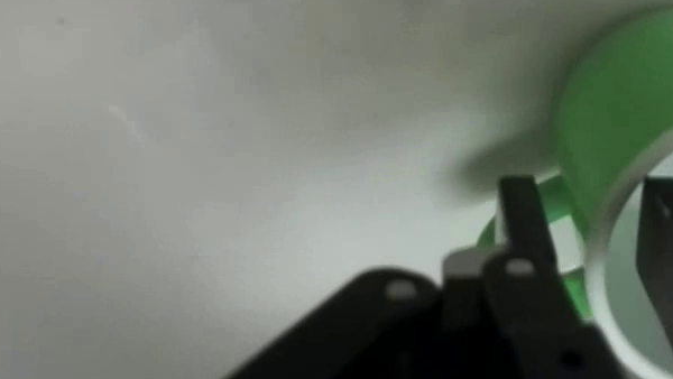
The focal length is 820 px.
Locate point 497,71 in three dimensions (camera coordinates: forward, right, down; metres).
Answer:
(0.217, 0.043, -0.032)

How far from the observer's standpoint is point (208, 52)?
209 millimetres

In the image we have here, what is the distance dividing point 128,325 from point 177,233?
0.088 feet

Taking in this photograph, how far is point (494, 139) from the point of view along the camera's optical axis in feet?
0.744

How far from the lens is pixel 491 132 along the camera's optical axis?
226 mm

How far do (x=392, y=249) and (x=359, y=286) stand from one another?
0.388 feet

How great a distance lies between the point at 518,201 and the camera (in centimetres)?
15.1

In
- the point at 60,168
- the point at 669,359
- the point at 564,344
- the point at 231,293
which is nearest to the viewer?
the point at 564,344

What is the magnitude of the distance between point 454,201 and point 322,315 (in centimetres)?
12.5

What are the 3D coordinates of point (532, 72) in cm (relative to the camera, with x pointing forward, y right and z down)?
(21.8, 5.3, -3.2)

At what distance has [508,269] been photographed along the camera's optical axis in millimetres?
125

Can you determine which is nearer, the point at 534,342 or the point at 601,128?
the point at 534,342

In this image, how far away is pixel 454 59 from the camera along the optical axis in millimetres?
215

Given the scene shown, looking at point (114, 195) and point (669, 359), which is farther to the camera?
point (114, 195)

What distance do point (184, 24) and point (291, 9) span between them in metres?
0.026

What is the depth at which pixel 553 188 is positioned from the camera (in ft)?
0.685

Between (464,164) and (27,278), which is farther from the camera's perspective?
(464,164)

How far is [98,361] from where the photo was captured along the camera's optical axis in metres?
0.204

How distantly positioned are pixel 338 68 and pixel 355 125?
17 mm

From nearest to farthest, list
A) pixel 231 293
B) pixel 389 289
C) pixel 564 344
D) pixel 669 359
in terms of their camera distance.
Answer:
pixel 564 344
pixel 389 289
pixel 669 359
pixel 231 293

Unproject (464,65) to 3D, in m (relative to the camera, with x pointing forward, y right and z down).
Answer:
(0.216, 0.034, -0.033)

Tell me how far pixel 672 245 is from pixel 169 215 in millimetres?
132

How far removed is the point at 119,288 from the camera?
219 millimetres
